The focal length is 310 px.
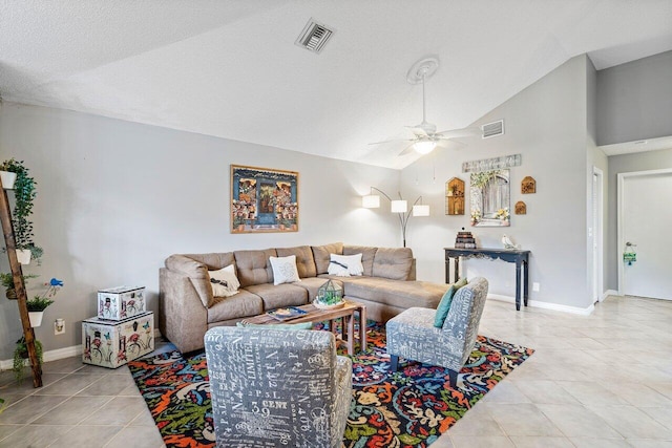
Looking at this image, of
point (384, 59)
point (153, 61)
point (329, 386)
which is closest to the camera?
point (329, 386)

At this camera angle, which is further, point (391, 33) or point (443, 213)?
point (443, 213)

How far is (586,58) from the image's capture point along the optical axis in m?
4.30

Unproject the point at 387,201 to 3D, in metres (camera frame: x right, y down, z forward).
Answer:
(1.06, -0.45, 6.42)

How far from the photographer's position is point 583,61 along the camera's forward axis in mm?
4273

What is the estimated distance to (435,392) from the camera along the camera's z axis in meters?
2.37

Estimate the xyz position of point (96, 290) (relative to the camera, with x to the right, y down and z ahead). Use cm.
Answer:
(-243, 67, 318)

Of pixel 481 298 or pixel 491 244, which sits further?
pixel 491 244

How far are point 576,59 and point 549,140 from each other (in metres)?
1.10

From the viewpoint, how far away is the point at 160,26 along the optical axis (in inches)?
94.4

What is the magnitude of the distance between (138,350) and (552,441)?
3354mm

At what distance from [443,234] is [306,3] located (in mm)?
4429

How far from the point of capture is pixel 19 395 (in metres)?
2.35

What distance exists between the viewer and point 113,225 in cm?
330

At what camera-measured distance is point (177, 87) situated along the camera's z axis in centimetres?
313

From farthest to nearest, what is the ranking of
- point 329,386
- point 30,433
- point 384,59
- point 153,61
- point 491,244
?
point 491,244, point 384,59, point 153,61, point 30,433, point 329,386

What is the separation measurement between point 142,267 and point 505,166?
5303 mm

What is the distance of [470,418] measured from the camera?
2.07 m

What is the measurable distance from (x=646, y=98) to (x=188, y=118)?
6086 millimetres

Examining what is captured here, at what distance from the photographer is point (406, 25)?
314 centimetres

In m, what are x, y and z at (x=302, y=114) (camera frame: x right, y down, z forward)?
(-0.43, -1.42, 4.09)

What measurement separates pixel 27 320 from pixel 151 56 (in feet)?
7.78

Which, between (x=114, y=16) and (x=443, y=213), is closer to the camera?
(x=114, y=16)
